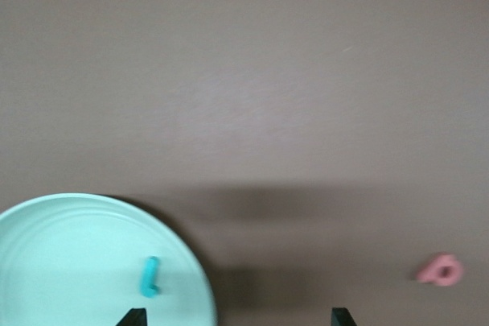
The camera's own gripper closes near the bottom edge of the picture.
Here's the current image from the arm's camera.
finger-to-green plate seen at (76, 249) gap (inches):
6.4
